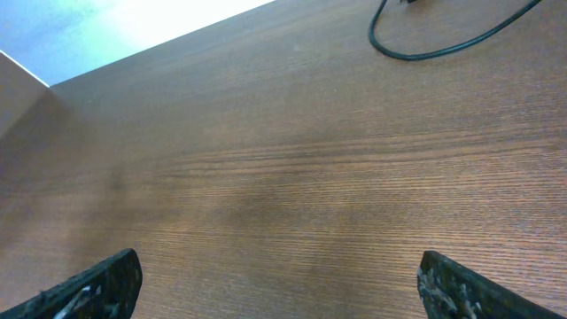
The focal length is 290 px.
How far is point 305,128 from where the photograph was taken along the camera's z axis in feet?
1.05

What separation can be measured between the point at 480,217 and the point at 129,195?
1.279 ft

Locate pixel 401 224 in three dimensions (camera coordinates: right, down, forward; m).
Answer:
(0.091, 0.049, 0.215)

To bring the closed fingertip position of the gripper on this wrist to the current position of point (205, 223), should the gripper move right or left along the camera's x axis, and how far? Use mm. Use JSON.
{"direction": "left", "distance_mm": 78}

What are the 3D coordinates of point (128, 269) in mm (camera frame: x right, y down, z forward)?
(-47, 34, 87)

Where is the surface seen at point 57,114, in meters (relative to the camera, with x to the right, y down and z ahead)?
(-0.573, -0.112, 0.729)

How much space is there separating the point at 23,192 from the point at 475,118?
2.348 feet

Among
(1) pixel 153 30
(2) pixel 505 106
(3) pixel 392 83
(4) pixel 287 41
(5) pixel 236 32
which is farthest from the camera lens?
(1) pixel 153 30

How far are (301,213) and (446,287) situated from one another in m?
0.18

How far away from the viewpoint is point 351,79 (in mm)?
336

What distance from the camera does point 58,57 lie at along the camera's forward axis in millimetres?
820

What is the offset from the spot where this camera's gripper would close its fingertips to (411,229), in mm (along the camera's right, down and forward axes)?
(96, 17, 115)

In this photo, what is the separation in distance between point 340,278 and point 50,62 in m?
1.03

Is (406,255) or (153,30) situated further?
(153,30)

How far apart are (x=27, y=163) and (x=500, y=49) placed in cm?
83.7

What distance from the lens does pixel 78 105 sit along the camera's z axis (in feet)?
2.30

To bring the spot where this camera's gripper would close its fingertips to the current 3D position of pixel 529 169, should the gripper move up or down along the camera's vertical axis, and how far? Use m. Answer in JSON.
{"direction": "up", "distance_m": 0.027}

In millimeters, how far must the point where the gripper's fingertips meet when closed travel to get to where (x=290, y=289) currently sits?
143

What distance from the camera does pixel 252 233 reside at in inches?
10.51

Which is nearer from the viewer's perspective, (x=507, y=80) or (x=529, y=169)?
(x=529, y=169)

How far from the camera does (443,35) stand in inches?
12.40

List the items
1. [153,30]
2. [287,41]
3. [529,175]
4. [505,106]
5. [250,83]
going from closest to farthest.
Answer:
[529,175], [505,106], [250,83], [287,41], [153,30]

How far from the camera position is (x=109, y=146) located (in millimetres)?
495

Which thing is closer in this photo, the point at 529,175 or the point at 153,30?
the point at 529,175

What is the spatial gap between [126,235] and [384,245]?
0.29 m

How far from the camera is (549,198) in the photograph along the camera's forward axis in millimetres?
185

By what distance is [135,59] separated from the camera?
0.72 meters
